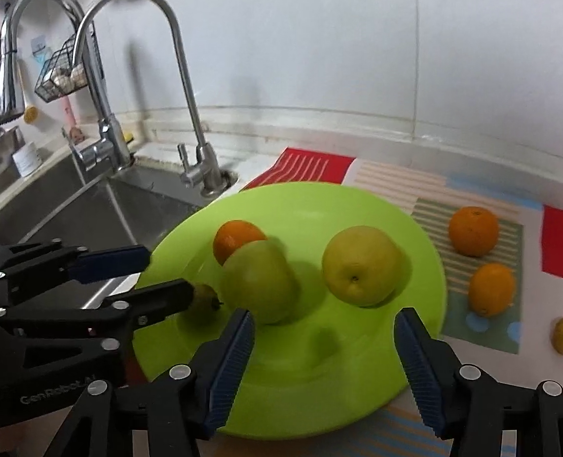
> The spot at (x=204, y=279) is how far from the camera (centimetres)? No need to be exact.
Approx. 22 cm
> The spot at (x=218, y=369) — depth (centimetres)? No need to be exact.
Approx. 8 cm
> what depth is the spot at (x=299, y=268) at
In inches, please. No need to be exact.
Approx. 9 in
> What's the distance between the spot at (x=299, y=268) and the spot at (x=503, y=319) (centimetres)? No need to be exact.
Approx. 15 cm
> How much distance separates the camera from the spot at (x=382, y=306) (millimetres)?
Approx. 173 mm
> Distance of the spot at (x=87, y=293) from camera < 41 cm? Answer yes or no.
Yes
